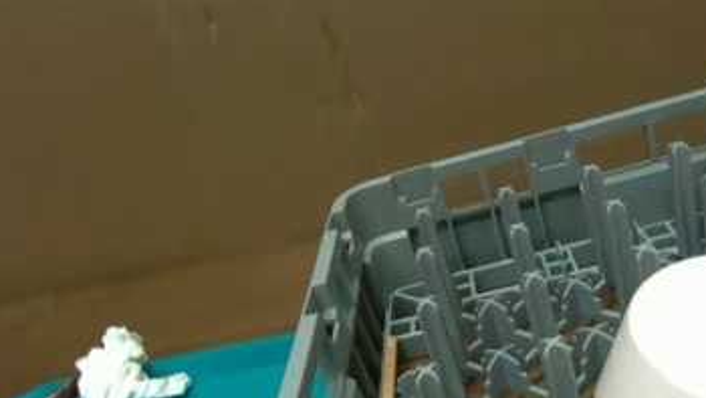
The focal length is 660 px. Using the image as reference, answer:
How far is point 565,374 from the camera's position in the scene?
25.0 centimetres

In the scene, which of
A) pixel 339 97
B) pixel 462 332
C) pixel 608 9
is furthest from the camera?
pixel 339 97

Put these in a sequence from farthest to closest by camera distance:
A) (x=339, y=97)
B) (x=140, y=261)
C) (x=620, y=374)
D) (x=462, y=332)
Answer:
(x=140, y=261)
(x=339, y=97)
(x=462, y=332)
(x=620, y=374)

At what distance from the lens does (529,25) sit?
547 millimetres

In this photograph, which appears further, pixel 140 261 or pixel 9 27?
pixel 140 261

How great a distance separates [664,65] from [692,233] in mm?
197

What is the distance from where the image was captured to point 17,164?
713mm

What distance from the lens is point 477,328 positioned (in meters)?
0.407

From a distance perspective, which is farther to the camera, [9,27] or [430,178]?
[9,27]

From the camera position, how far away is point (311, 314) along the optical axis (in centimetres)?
32.6

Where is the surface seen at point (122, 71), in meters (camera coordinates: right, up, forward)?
(-0.216, 0.119, 0.644)

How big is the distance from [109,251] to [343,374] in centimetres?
49.0

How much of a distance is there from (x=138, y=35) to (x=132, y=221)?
0.653 feet

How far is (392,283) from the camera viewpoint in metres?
0.462

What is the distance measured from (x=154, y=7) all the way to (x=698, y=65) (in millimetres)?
477

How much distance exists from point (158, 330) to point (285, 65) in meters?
0.264

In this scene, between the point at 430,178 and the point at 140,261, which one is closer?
the point at 430,178

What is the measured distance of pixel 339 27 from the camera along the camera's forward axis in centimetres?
58.2

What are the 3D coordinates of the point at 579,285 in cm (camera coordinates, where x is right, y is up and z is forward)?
(13.5, -5.2, 37.7)

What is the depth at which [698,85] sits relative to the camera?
53.6 cm

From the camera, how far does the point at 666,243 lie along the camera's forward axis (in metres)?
0.416

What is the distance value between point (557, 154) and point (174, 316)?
1.232ft

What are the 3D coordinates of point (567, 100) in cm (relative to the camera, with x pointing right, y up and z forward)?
(19.0, 8.7, 56.5)
